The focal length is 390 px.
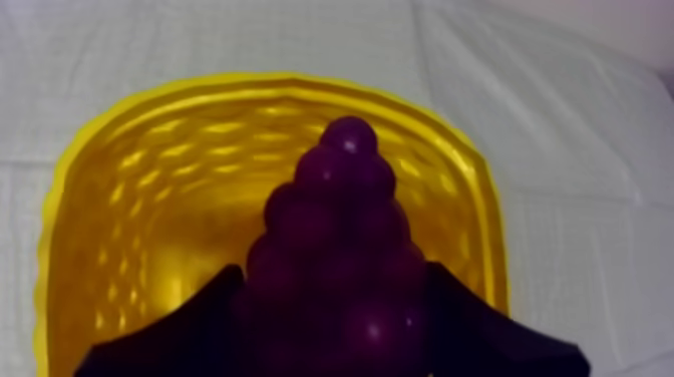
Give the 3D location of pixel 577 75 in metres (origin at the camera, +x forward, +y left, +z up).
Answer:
(0.360, -0.250, 0.125)

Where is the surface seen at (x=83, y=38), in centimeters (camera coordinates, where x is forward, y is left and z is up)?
(23.2, 20.2, 11.6)

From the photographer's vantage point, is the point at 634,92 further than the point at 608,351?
Yes

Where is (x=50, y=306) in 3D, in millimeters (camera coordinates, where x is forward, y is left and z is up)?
(98, 100, -39)

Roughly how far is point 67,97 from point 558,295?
398mm

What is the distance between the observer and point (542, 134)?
0.314 meters

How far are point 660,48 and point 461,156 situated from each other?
48.5cm

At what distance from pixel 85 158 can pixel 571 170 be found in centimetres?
35.6

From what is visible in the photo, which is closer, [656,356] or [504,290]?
[504,290]

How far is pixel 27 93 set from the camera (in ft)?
0.686

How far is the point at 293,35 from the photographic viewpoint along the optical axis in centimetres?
27.8

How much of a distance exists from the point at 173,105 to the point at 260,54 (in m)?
0.144

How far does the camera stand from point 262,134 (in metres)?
0.179

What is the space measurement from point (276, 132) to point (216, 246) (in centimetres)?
7.9

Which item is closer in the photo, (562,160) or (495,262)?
(495,262)

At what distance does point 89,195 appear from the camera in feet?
0.430

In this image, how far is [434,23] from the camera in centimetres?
32.1

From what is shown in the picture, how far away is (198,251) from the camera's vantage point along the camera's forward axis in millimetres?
209

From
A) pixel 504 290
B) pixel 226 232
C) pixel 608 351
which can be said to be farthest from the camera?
pixel 608 351

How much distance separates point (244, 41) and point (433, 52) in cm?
15.5

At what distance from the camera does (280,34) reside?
0.902 ft

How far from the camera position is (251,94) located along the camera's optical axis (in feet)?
0.486

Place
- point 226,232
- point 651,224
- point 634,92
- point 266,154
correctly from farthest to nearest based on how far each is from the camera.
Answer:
point 634,92, point 651,224, point 226,232, point 266,154
